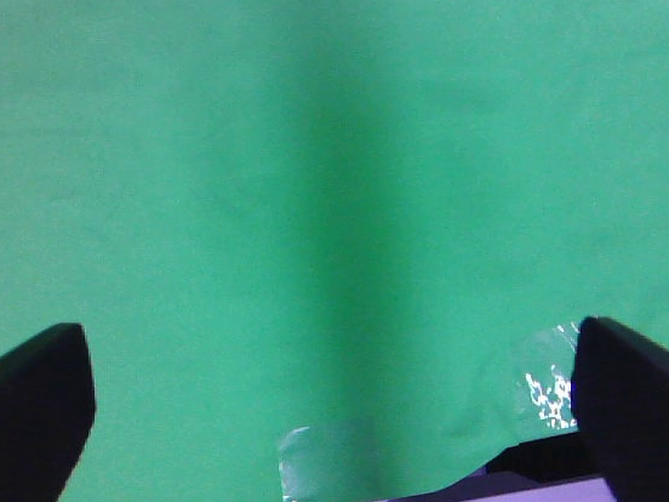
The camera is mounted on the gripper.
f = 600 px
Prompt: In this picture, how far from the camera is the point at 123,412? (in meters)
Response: 0.367 meters

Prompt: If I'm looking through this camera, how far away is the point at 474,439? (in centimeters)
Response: 38.7 centimeters

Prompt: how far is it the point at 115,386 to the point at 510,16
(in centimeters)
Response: 32.3 centimeters

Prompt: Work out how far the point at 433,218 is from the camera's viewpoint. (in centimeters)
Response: 36.7 centimeters

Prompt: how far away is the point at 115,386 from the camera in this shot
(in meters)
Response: 0.365 meters

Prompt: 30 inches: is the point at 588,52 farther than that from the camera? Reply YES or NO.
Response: NO

